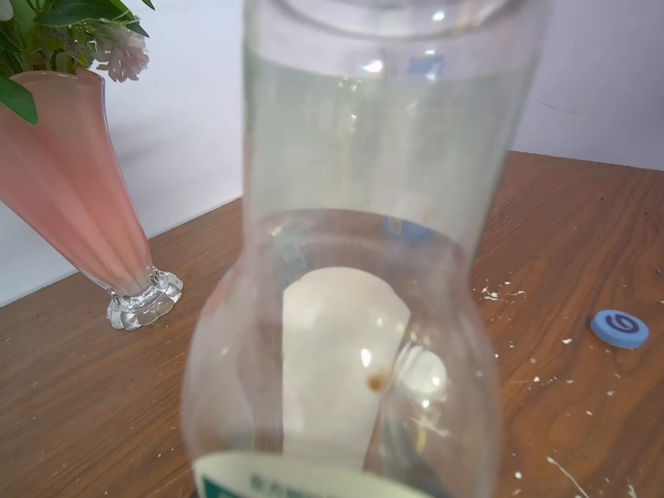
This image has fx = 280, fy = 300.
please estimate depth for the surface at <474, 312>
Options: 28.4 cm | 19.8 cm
28.4 cm
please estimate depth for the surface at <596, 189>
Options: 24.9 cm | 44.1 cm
44.1 cm
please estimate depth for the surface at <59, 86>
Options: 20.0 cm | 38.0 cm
20.0 cm
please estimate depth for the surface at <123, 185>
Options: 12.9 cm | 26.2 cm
26.2 cm
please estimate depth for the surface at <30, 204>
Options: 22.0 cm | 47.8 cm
22.0 cm
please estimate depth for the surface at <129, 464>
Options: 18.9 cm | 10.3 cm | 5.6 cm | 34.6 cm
18.9 cm
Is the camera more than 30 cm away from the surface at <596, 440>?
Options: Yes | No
No
